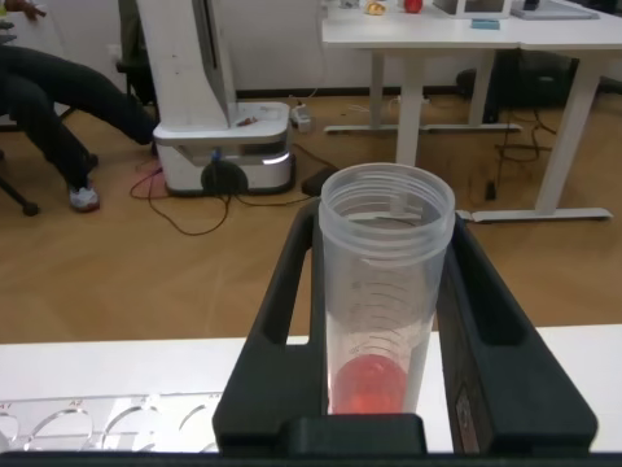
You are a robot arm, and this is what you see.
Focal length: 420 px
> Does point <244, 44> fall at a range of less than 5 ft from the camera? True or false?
False
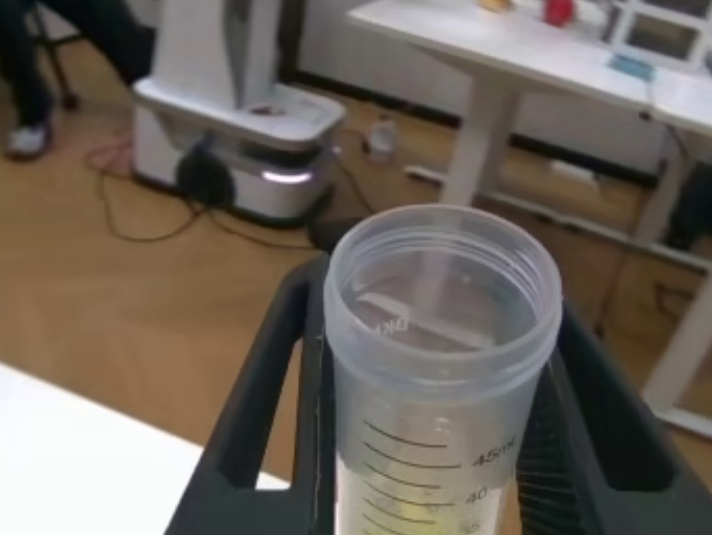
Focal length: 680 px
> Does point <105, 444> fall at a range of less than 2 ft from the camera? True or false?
True
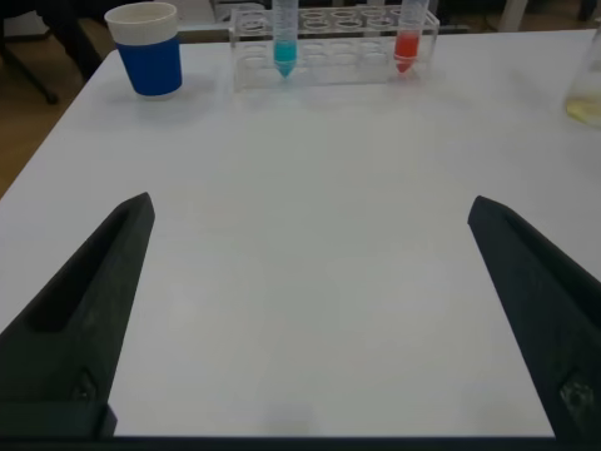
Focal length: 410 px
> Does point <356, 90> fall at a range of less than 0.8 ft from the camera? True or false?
False
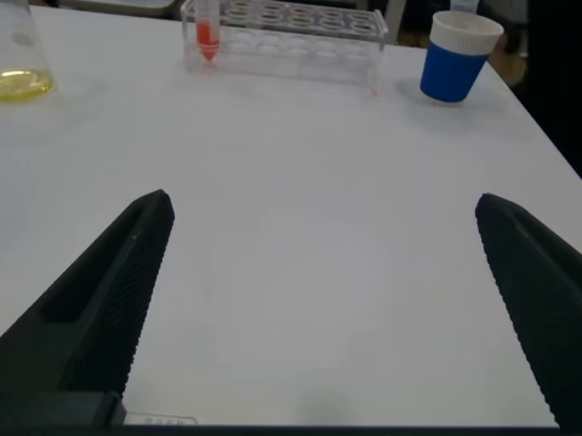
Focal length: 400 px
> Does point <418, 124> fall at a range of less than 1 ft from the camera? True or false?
False
